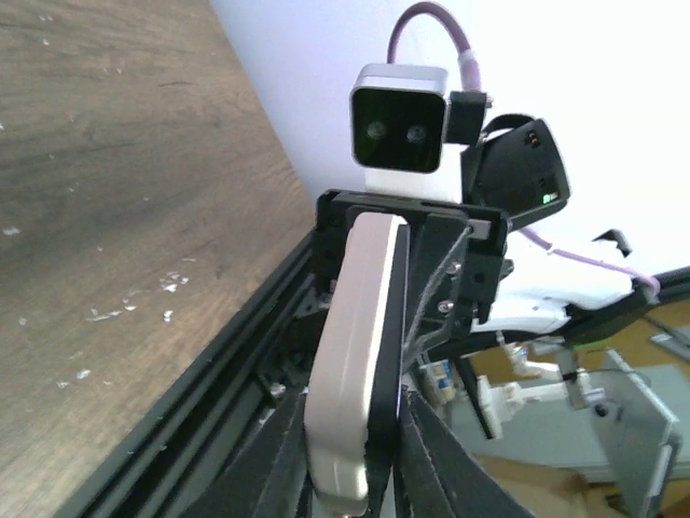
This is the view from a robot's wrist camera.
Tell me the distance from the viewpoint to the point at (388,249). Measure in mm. 113 millimetres.
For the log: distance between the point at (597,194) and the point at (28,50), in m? Just about 0.748 metres.
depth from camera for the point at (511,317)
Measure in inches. Depth: 18.3 inches.
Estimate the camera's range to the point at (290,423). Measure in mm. Close to 77 millimetres.
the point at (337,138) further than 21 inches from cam Yes.
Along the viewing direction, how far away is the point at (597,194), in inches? The depth is 26.8 inches.
